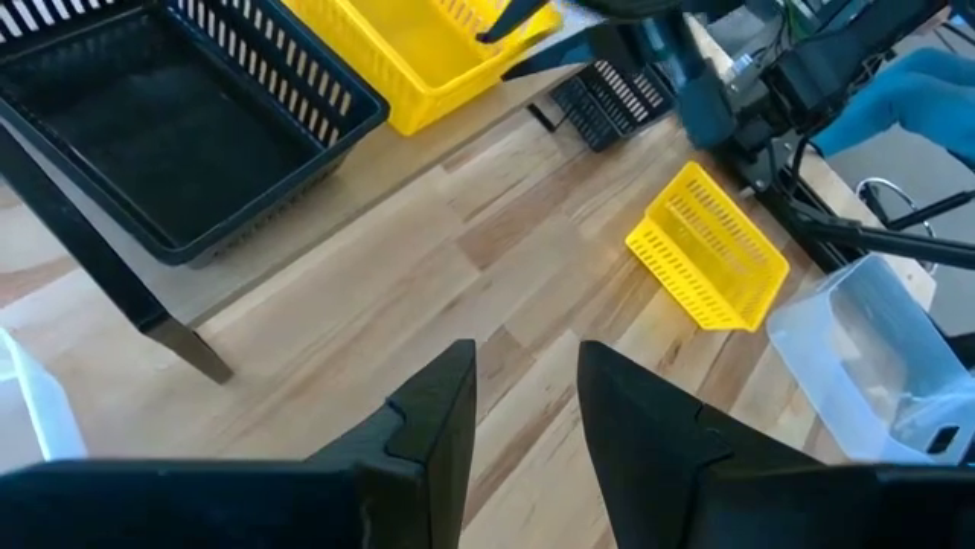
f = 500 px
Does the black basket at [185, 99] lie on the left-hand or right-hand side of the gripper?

Pretty sure it's left.

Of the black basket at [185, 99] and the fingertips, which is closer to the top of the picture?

The black basket at [185, 99] is closer to the top edge than the fingertips.

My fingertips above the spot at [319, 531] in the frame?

Yes.

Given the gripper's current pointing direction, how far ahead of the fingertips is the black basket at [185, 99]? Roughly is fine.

That'd be 16 centimetres.

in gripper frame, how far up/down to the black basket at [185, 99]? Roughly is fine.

The gripper should go 6 centimetres up.

